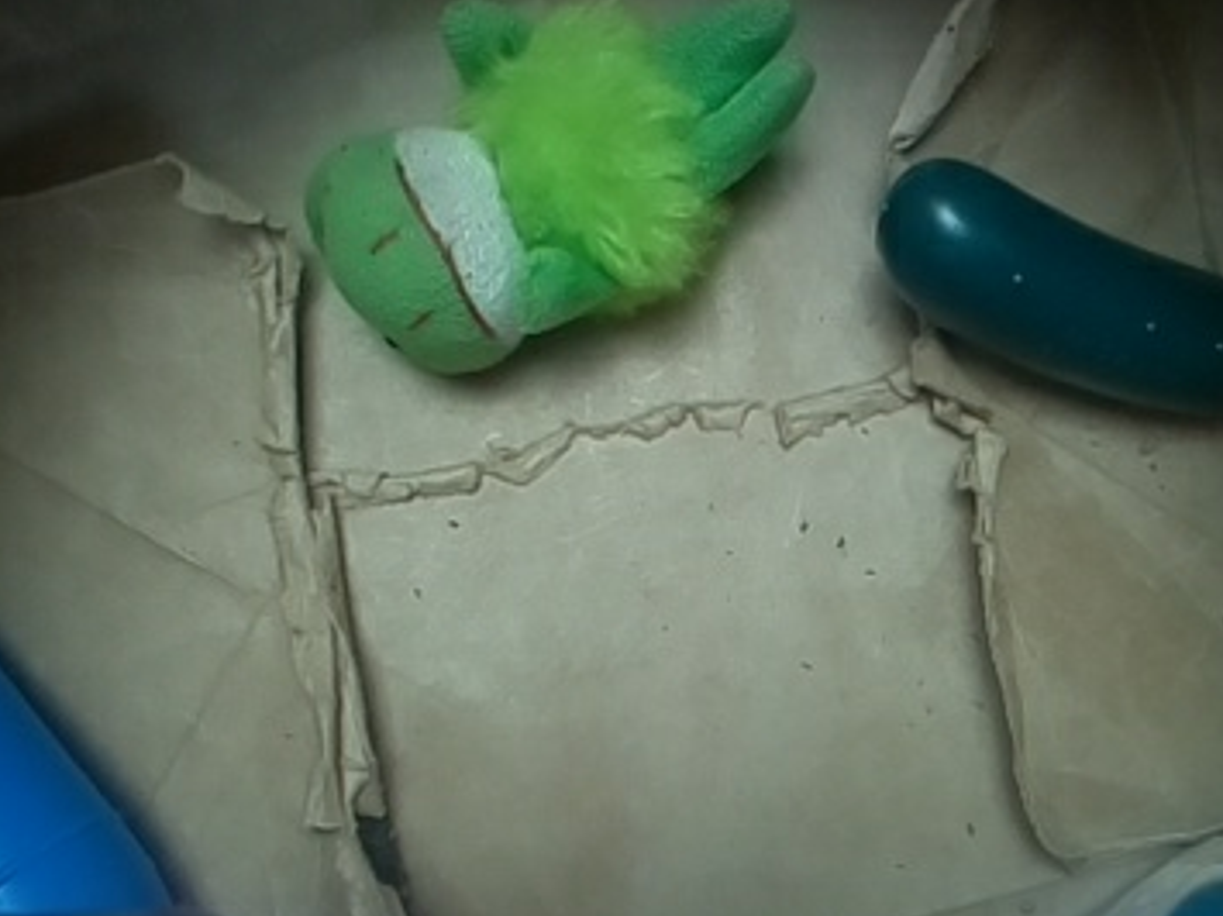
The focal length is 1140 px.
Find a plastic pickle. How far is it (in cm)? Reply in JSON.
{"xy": [1083, 287], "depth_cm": 16.4}
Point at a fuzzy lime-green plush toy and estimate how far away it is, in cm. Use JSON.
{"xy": [546, 180], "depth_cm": 15.5}
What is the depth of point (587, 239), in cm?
15.7
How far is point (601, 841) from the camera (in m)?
0.18
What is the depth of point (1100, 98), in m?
0.18
